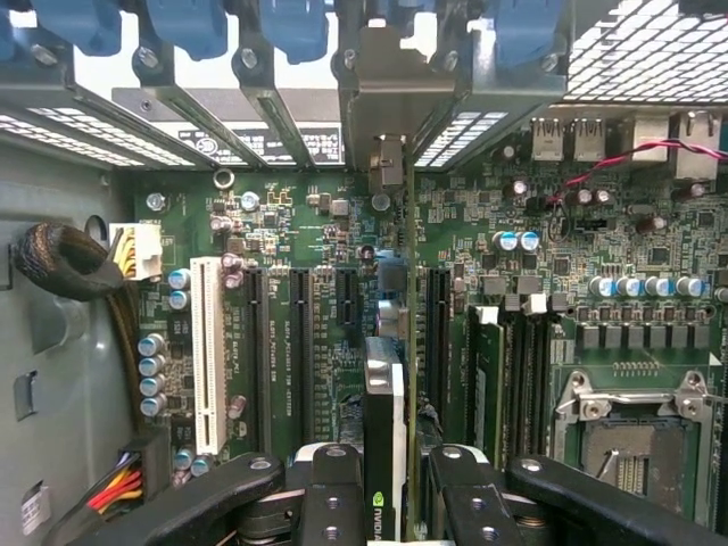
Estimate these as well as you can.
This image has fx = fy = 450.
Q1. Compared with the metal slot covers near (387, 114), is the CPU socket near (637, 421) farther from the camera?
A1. Yep.

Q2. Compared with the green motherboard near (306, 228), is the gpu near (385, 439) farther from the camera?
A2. Nope.

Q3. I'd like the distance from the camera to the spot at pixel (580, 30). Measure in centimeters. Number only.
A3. 9.9

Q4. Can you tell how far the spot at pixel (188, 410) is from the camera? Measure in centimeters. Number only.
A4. 20.6

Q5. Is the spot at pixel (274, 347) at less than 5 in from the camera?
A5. Nope.

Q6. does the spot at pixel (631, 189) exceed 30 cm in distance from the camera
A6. Nope.

